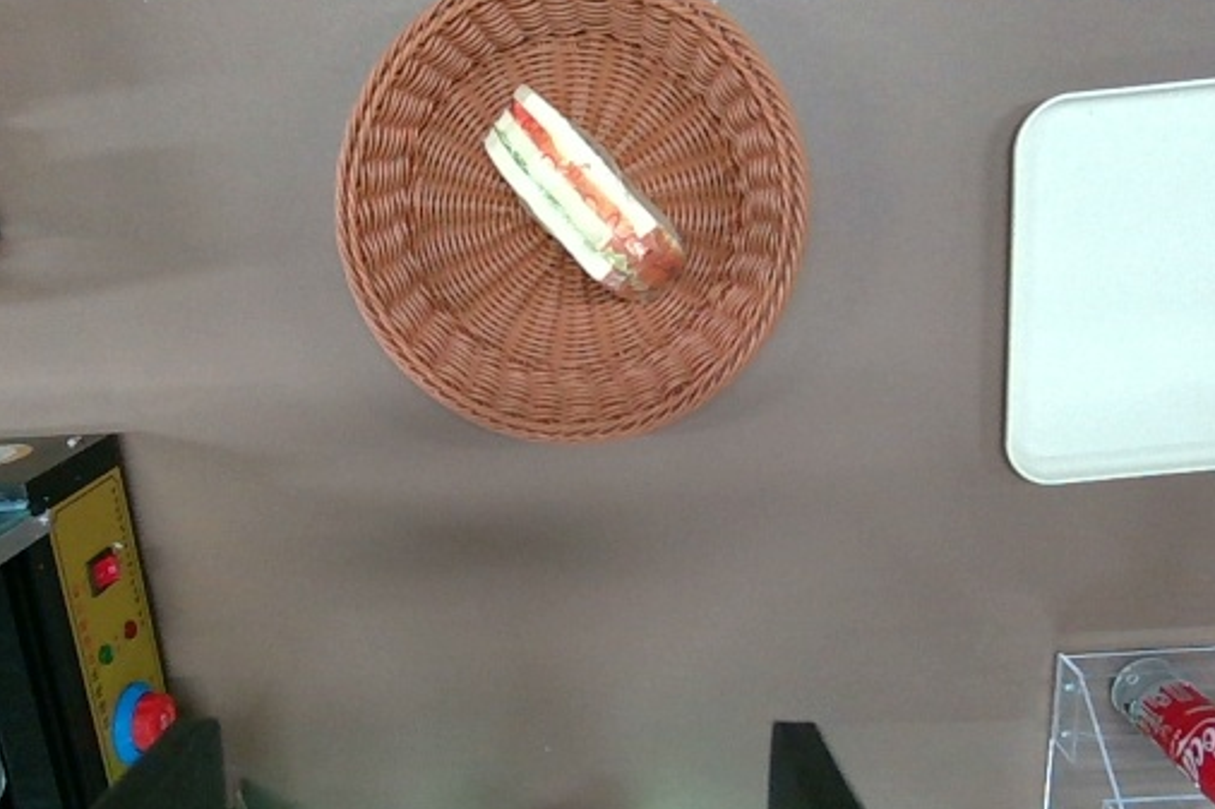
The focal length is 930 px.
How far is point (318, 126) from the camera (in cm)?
62.0
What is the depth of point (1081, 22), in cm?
58.7
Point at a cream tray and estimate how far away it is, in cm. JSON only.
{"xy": [1192, 282], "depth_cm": 62.9}
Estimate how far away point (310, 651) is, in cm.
73.2
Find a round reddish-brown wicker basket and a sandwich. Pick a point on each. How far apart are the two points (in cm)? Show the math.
Round reddish-brown wicker basket: at (402, 258), depth ≈ 62.1 cm
Sandwich: at (579, 193), depth ≈ 53.6 cm
Difference across the image ≈ 12.0 cm
Depth difference = 62.1 − 53.6 = 8.5 cm
Total distance = √(difference across the image² + depth difference²) = √(12.0² + 8.5²) = 14.7 cm
